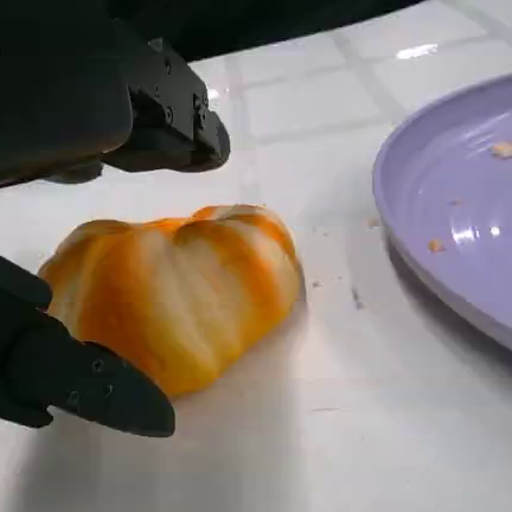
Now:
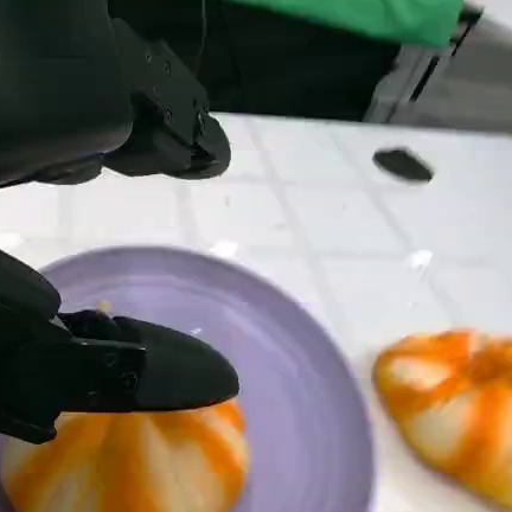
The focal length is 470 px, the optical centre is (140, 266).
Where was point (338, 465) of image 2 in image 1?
out of view
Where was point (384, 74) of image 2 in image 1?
out of view
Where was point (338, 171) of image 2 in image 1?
out of view
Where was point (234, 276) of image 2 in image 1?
out of view
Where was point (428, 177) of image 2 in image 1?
out of view
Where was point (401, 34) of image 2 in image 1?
out of view
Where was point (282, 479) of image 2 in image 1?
out of view
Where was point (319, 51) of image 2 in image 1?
out of view
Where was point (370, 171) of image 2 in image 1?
out of view
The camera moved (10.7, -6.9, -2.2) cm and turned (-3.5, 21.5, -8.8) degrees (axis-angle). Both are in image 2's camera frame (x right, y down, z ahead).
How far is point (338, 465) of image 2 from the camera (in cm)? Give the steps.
Same point in image 1: out of view, so can't triangulate
Depth ~ 21.4 cm
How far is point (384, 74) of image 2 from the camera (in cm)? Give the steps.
Same point in image 1: out of view, so can't triangulate
Depth ~ 62.7 cm
